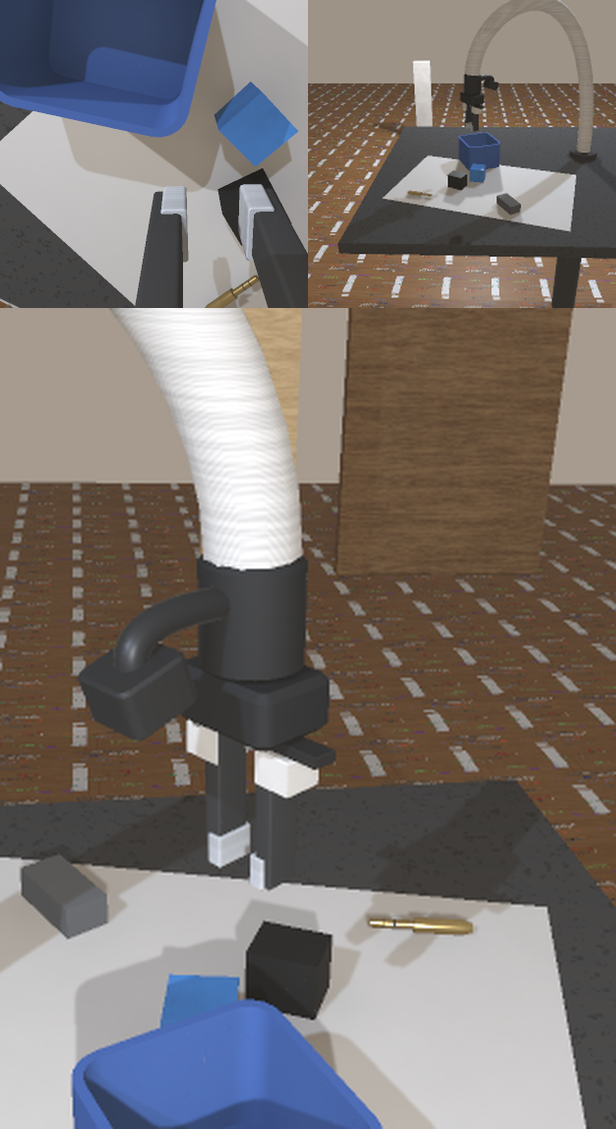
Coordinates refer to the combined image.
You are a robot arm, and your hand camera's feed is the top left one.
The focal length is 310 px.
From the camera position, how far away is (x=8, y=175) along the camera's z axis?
0.294 meters

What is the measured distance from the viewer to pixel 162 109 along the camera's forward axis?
0.217 m

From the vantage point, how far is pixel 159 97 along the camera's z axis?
248 mm

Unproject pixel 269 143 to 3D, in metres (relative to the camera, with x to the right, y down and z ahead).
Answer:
(0.082, -0.008, 0.216)

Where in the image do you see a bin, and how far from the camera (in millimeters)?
(95, 12), 227 millimeters

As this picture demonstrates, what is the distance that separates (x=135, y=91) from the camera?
0.248 m

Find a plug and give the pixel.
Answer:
(228, 297)

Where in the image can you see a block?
[254,124]

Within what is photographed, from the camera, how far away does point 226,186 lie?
10.79 inches

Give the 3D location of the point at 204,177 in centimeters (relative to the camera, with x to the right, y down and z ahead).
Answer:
(4.6, 2.0, 27.6)

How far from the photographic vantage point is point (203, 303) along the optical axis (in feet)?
1.094

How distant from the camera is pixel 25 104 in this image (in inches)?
7.15

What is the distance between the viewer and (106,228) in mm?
307
